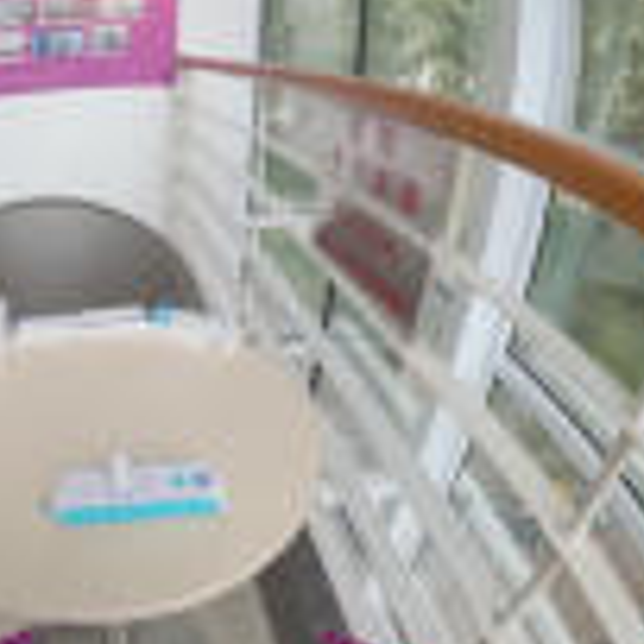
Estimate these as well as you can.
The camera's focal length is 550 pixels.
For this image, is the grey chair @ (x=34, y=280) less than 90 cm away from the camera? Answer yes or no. No
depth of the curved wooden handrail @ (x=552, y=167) 48.2 cm
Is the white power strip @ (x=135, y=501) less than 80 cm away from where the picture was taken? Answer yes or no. Yes
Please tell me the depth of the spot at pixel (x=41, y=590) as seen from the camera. 44.1 cm
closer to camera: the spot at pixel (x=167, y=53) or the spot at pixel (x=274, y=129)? The spot at pixel (x=167, y=53)
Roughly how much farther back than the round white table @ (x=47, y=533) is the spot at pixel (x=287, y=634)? 64.6 cm
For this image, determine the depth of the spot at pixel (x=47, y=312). 136.0 cm
